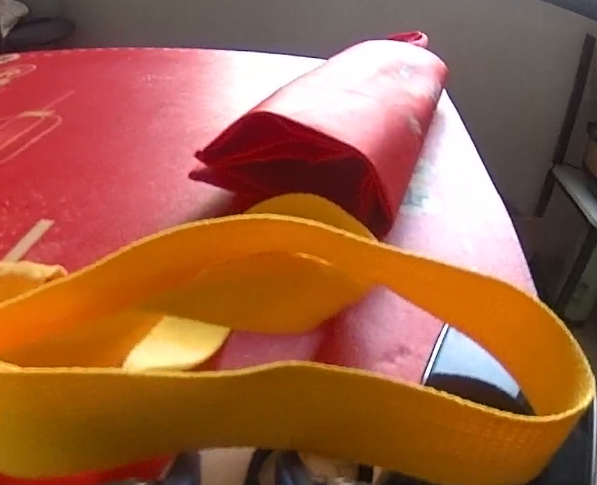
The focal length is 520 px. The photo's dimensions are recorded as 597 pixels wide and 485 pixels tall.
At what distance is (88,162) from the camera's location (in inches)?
14.65

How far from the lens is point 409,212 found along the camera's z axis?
346mm

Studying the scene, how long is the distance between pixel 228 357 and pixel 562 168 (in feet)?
5.13

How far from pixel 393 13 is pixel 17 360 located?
4.910 feet

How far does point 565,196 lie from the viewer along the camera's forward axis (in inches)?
60.01

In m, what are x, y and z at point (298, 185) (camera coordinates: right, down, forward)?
(0.000, -0.031, 0.278)

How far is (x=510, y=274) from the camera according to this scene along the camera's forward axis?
296mm

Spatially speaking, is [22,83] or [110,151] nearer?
[110,151]

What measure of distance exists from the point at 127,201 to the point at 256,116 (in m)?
0.11

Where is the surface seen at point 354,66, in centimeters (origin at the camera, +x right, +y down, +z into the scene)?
(4.9, -14.7, 41.2)

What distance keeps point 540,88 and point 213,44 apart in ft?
3.28

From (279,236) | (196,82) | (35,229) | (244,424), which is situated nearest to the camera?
(244,424)

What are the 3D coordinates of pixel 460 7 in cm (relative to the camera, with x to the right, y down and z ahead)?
(48.7, -70.7, 136.4)

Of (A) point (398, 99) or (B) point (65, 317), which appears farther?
(A) point (398, 99)

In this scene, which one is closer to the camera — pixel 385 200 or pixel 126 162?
pixel 385 200

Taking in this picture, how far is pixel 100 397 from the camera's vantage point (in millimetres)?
104

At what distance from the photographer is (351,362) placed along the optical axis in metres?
0.22

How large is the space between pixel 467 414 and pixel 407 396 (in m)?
0.01

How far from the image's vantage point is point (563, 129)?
1478 mm

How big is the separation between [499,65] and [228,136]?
1.41 meters

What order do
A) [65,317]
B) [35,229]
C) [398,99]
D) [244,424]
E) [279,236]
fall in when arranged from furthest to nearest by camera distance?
1. [398,99]
2. [35,229]
3. [279,236]
4. [65,317]
5. [244,424]

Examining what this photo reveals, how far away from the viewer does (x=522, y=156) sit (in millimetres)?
1545

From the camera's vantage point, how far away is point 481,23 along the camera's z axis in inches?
54.22
